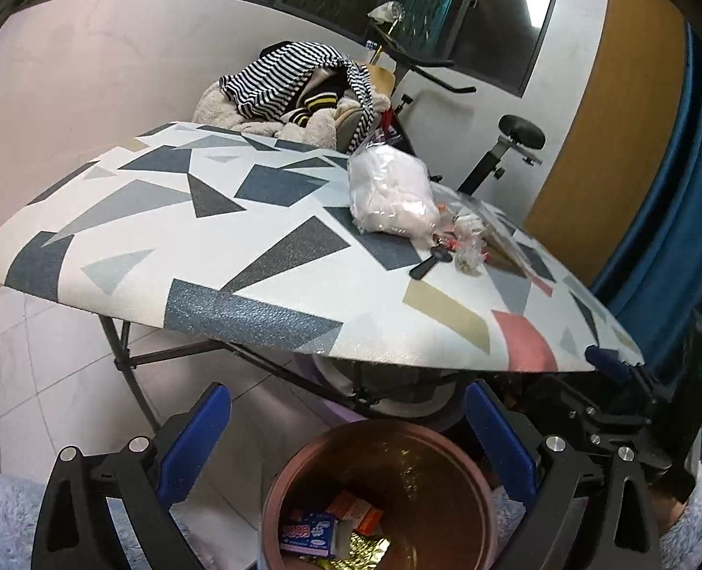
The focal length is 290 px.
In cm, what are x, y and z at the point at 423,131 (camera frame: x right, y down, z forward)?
(38.5, -82.2, 137.6)

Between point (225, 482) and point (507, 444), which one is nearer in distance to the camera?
point (507, 444)

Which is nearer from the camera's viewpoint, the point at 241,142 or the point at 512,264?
the point at 512,264

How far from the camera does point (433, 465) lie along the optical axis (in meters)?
0.312

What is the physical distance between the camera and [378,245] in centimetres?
29.8

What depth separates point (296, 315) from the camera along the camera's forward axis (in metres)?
0.187

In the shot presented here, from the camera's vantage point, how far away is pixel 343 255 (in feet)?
0.857

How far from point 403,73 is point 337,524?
61.04 inches

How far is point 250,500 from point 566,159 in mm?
1139

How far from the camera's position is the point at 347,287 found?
0.740 ft

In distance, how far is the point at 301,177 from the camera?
1.346 feet

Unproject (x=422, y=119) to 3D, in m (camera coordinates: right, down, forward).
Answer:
(0.384, -0.885, 1.355)

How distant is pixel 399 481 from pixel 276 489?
22.2cm

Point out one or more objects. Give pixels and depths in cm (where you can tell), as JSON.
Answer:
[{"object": "exercise bike", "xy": [495, 154], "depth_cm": 98.8}, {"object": "blue packet", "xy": [307, 530], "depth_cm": 32.5}, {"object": "patterned table", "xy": [157, 230], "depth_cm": 20.8}, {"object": "black spoon", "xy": [431, 263], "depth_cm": 30.2}, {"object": "blue curtain", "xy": [671, 211]}, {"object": "brown bin", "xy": [447, 501], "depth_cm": 29.6}]

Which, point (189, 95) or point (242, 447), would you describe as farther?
point (189, 95)

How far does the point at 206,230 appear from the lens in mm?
229

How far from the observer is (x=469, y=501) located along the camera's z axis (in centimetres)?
26.7

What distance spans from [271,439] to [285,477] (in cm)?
39.3
